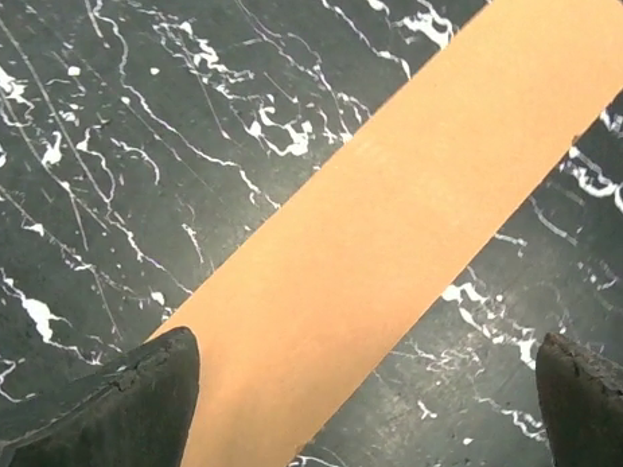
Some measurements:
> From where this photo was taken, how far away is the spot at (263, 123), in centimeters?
I'd say 39.6 cm.
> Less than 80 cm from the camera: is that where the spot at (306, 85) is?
Yes.
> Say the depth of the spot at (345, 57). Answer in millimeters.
Depth: 409 mm.
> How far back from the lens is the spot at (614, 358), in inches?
Roughly 15.2 in from the viewpoint.
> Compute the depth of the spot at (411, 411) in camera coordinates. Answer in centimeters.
Around 36.9 cm.
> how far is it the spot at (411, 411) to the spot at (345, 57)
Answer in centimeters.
I'd say 24.4 cm.
